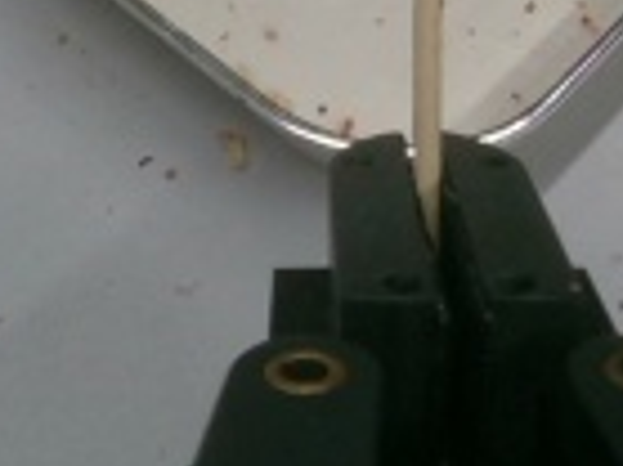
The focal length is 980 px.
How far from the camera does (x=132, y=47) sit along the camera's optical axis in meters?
0.16

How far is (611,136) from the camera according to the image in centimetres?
15.9

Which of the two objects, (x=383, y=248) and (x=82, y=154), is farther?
(x=82, y=154)

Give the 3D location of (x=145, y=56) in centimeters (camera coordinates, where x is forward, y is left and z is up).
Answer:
(16.2, 2.8, 3.0)

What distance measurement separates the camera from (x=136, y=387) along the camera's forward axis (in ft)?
0.45

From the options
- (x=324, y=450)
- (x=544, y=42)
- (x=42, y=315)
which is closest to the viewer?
(x=324, y=450)

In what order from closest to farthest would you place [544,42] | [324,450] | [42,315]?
[324,450]
[42,315]
[544,42]

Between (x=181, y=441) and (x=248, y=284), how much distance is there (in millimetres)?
25

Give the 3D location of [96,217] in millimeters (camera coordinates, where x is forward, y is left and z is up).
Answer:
(148, 33, 3)

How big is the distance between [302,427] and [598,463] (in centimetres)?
1.9

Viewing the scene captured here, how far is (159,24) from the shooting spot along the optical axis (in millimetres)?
141

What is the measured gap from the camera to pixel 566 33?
164mm

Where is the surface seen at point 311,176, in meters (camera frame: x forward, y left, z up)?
(0.153, 0.000, 0.009)

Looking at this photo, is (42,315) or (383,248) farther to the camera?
(42,315)

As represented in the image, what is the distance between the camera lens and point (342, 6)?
0.541ft

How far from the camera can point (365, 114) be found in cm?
15.5

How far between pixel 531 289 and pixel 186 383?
0.08 metres

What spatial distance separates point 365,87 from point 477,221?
81mm

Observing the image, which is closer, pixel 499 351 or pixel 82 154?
pixel 499 351

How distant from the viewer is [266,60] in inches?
6.26

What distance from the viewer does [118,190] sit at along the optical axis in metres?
0.15
